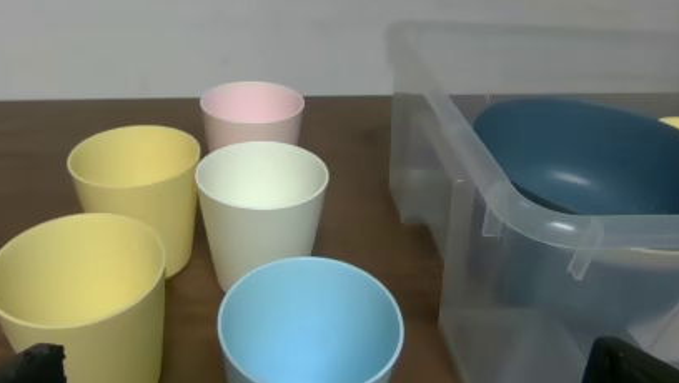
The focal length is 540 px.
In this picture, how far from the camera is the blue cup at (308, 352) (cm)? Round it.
28
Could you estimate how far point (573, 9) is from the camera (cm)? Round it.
60
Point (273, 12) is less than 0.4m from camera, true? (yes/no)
no
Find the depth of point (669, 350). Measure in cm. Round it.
28
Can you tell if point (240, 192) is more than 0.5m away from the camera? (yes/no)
no
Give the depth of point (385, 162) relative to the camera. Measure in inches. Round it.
20
